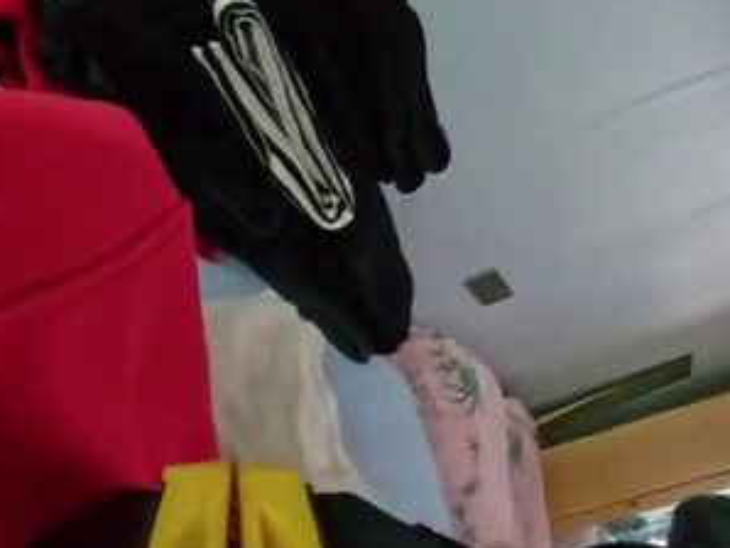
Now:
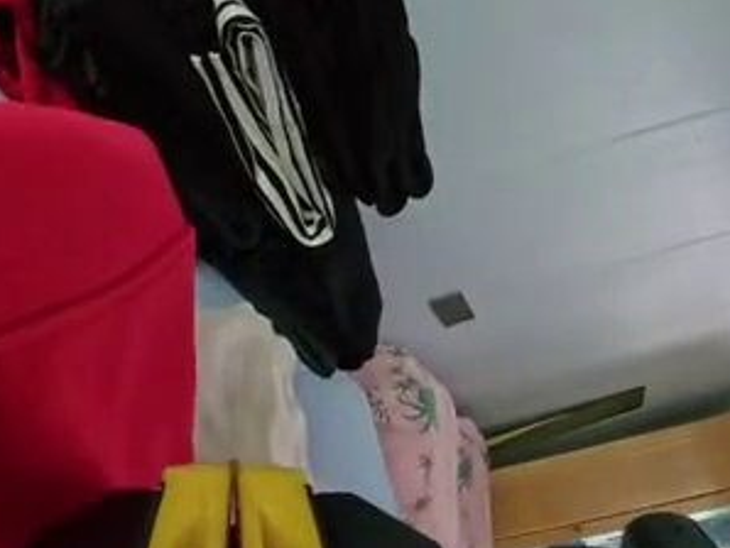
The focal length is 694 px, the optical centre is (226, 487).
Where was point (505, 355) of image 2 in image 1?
[549, 331]
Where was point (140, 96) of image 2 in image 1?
[146, 92]
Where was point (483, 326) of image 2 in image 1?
[523, 302]
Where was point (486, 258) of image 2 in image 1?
[519, 232]
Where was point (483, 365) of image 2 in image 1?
[527, 342]
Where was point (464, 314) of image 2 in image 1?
[501, 291]
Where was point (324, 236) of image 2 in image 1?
[345, 218]
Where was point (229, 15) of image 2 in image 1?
[224, 3]
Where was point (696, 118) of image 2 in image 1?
[718, 73]
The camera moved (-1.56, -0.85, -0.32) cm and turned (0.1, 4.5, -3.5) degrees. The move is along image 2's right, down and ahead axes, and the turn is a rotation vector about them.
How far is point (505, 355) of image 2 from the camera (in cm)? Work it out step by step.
Match in image 1: (549, 331)
Lens distortion: too large to triangulate
Depth by eye ≈ 174.8 cm
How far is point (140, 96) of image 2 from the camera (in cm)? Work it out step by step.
Match in image 1: (146, 92)
Lens distortion: too large to triangulate
Depth by eye ≈ 49.1 cm
